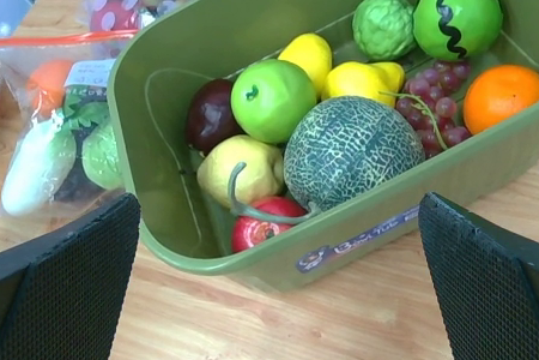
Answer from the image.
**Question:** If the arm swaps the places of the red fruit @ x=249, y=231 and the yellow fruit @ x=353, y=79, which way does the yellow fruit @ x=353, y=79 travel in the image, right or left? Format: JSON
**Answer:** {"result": "left"}

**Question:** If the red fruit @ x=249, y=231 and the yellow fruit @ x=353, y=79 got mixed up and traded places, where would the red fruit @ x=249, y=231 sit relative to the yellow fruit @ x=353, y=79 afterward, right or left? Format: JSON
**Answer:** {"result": "right"}

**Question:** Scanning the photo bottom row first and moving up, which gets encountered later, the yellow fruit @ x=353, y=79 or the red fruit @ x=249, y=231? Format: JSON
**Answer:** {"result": "the yellow fruit"}

